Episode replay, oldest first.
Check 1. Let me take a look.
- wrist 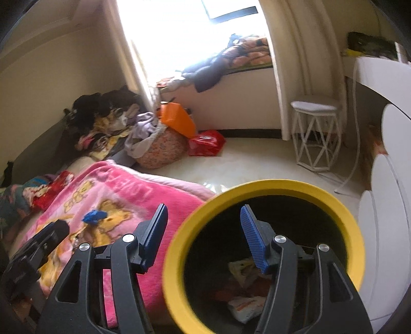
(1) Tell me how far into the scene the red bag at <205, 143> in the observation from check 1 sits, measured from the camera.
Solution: 1.46 metres
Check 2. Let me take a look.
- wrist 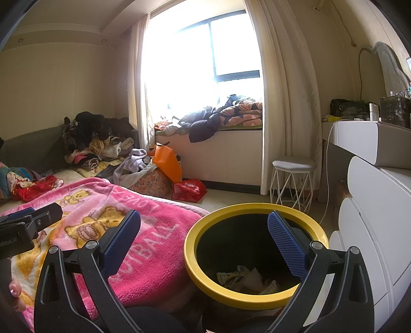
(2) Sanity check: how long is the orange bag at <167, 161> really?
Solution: 0.41 metres
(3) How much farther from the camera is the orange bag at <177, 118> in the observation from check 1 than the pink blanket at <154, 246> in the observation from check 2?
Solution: 1.17 metres
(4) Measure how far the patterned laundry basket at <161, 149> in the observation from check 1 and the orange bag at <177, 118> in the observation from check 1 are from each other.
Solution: 0.33 metres
